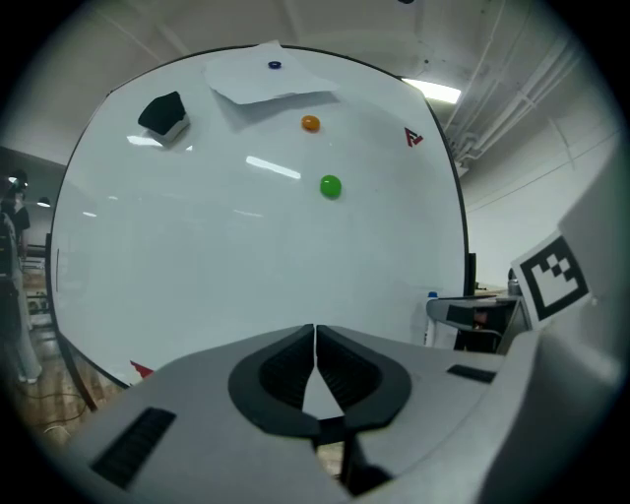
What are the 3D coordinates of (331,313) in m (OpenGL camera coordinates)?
(0.022, -0.085, -0.191)

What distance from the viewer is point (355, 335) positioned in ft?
0.285

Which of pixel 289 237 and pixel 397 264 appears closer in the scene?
pixel 289 237

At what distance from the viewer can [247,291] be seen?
0.566 feet

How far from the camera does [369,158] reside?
0.713ft

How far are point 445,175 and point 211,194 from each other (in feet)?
1.531

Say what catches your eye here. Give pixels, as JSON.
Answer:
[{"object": "small blue magnet", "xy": [276, 66]}]

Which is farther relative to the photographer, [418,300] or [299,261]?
[418,300]

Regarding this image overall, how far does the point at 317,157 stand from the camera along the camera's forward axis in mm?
199

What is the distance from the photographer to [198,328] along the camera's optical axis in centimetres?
15.6

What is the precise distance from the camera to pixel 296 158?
7.59 inches

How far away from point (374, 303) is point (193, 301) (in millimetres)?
252

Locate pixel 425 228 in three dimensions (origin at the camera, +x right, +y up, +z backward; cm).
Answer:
(20.1, 4.1, -23.3)

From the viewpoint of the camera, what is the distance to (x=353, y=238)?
0.203 meters

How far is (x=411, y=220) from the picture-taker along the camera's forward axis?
0.744 feet

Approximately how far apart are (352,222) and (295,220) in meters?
0.080

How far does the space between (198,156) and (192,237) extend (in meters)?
0.125

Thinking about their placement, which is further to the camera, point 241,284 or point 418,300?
point 418,300
